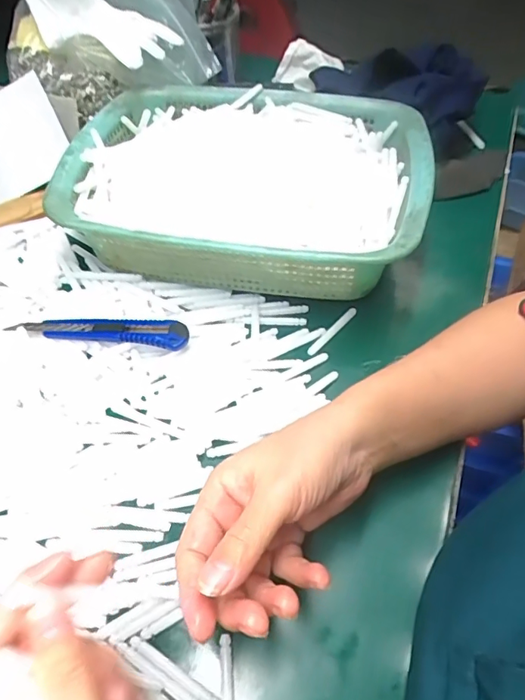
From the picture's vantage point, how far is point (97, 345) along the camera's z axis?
1.262 feet

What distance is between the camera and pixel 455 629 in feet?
0.77

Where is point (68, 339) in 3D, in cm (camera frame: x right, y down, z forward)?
(-14.4, -0.8, 38.0)

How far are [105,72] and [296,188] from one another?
0.20 metres

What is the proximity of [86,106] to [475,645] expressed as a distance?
49.2cm

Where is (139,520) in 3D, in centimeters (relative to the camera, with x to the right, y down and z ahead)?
(-7.7, 10.6, 31.9)

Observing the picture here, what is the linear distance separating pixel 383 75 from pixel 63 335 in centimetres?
38.2

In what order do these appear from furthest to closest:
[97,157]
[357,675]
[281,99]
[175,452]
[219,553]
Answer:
[281,99]
[97,157]
[175,452]
[357,675]
[219,553]

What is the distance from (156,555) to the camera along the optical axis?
1.011 feet

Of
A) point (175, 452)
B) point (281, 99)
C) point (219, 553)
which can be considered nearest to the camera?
point (219, 553)

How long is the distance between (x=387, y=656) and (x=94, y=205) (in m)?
0.38

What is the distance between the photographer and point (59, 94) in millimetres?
450

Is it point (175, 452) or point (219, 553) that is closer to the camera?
point (219, 553)

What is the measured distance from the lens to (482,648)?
22.0 centimetres

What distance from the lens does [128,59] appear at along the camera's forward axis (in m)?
0.45

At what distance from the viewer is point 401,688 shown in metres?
0.27

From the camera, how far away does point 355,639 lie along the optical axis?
0.28 metres

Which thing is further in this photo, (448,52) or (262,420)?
(448,52)

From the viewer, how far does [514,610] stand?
21.9 cm

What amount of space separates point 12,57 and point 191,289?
0.923 feet

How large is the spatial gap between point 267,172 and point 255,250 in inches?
5.98

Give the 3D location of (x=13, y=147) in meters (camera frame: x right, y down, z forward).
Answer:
(-0.228, -0.186, 0.468)

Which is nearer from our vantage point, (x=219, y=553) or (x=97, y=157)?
(x=219, y=553)
